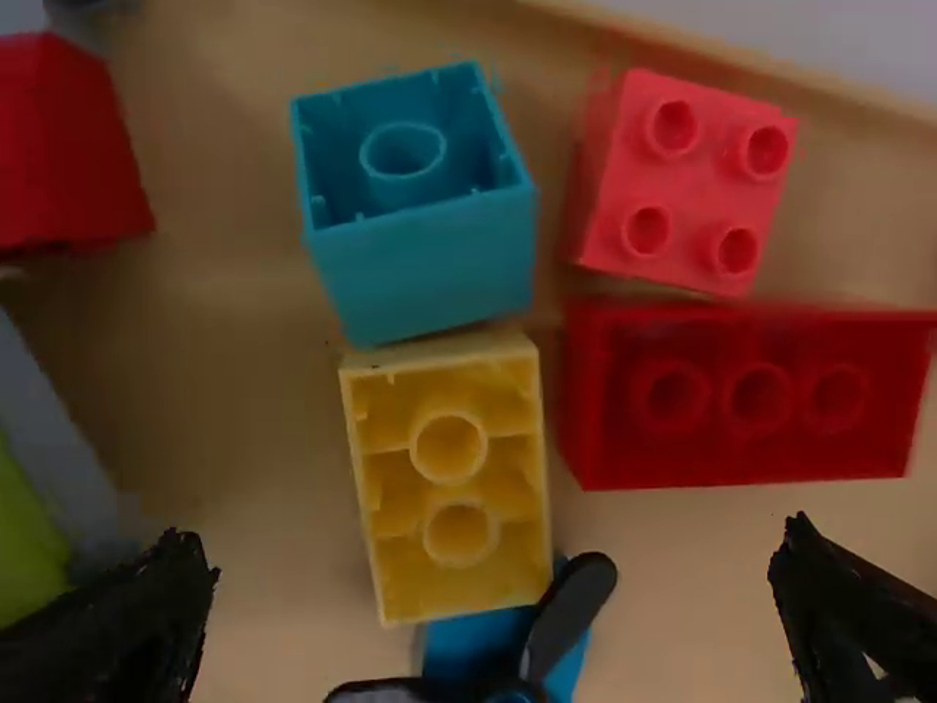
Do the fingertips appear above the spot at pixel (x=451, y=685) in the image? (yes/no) Yes
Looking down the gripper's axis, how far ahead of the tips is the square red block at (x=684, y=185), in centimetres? 2.9
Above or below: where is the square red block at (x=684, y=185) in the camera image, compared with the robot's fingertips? Above
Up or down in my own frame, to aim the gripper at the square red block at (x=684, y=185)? up
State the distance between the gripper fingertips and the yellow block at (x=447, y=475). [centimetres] 1.6
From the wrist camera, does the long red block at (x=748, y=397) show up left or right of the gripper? right
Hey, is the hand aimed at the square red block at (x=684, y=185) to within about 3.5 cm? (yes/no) No
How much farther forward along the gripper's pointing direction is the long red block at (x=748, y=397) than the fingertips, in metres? 0.024
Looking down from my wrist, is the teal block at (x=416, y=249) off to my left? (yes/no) Yes
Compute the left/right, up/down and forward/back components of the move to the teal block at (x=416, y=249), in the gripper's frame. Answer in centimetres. 1.0 left / 4.9 up / 1.4 forward
